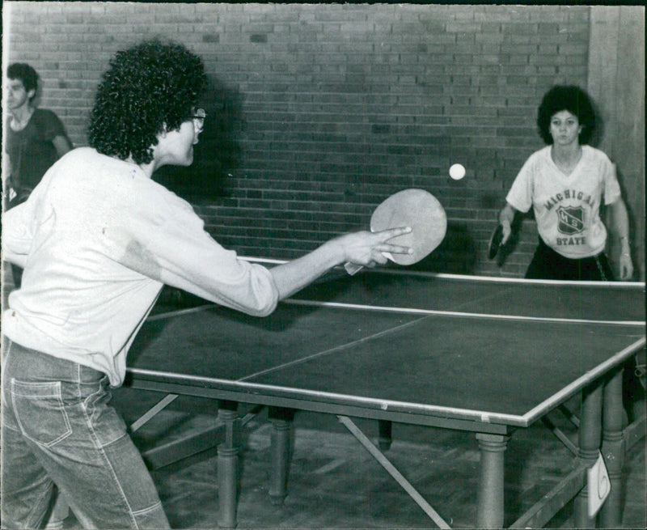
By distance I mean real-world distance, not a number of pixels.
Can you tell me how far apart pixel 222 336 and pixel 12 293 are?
1228 mm

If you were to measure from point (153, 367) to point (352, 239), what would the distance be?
84 centimetres

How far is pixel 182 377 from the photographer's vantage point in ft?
8.76

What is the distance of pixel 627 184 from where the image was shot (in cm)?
674

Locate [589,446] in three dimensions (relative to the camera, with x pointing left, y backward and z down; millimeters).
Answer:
(-969, -3316, 658)

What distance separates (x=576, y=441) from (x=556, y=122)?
1.96 metres

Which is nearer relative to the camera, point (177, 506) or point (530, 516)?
point (530, 516)

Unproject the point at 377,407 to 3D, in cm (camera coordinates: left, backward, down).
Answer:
(-14, -239, 37)

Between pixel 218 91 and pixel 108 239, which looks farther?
pixel 218 91

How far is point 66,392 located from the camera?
2.04 meters

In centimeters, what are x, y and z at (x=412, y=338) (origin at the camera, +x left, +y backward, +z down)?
(-32, -329, 27)

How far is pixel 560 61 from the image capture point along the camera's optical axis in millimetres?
6844

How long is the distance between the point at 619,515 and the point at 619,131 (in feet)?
12.6

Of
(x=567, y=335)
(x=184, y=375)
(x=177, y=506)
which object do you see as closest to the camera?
(x=184, y=375)

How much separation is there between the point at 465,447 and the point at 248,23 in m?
4.42

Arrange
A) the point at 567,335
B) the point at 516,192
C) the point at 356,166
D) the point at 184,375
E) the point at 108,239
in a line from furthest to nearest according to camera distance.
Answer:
the point at 356,166 → the point at 516,192 → the point at 567,335 → the point at 184,375 → the point at 108,239

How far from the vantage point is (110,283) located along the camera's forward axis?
6.81ft

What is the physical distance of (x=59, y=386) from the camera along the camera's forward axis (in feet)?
6.67

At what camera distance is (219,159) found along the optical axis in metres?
8.10

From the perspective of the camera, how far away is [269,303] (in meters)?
2.19

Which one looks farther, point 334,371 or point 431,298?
point 431,298

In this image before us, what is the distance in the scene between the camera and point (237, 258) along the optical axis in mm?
2172

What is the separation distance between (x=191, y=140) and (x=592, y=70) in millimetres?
5159
